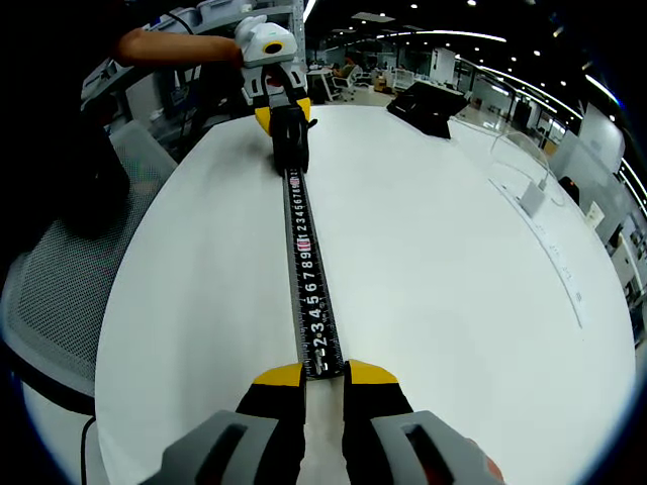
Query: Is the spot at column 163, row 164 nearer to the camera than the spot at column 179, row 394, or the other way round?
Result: The spot at column 179, row 394.
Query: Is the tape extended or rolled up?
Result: The tape is extended.
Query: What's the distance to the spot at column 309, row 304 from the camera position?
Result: 0.142 m.
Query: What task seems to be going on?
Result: Pulling out a tape measure
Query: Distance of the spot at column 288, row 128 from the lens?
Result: 0.225 m.
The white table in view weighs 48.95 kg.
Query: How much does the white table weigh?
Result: The white table weighs 48.95 kg.
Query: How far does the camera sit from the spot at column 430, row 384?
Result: 0.116 m.
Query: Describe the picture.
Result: In an office, a gripper with yellow-tipped fingers is at the near end of a black tape with white numbers, stretched over a white table toward another gripper held by a person.
